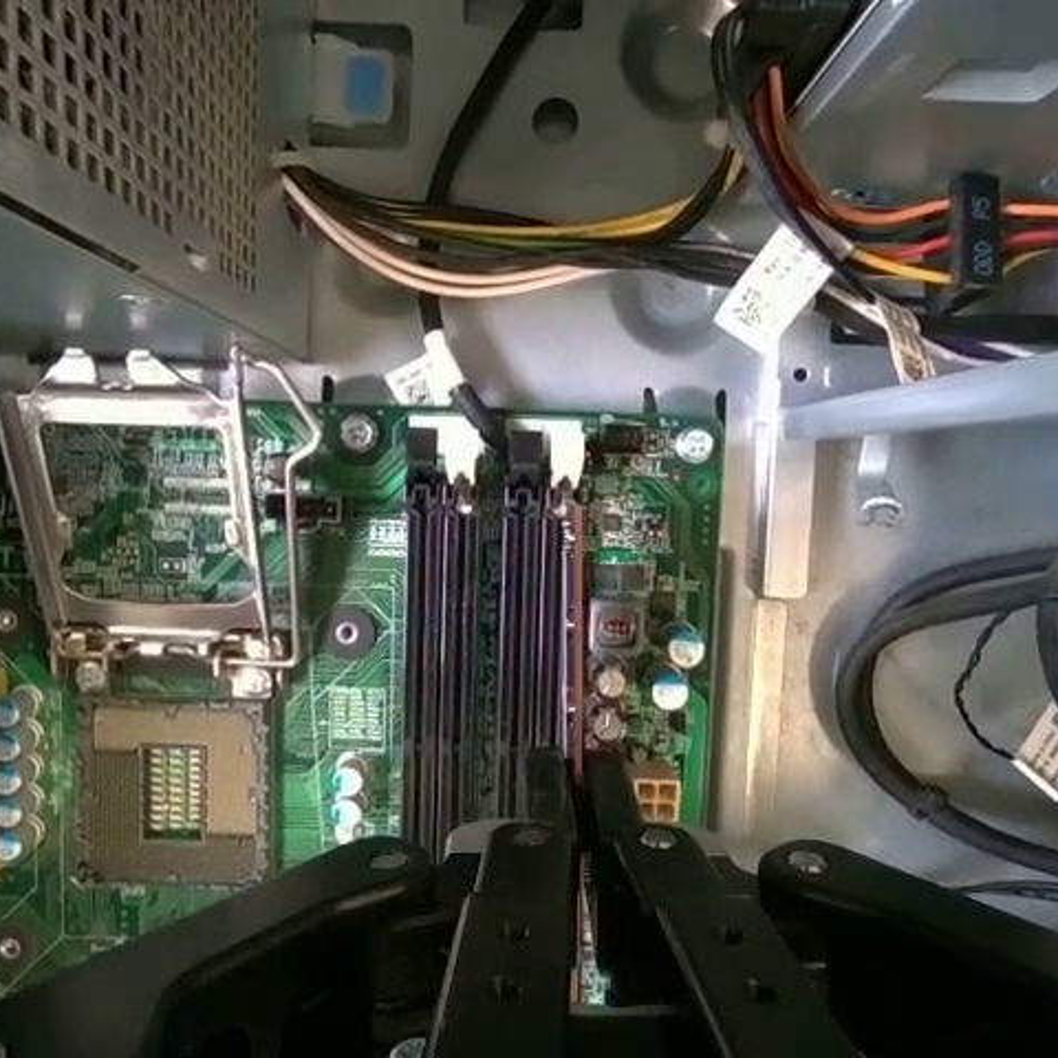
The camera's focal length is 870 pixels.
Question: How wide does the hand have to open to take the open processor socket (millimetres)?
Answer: 39 mm

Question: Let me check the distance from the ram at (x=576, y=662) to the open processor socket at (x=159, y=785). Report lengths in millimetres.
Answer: 97 mm

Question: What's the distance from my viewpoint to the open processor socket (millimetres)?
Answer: 192 mm

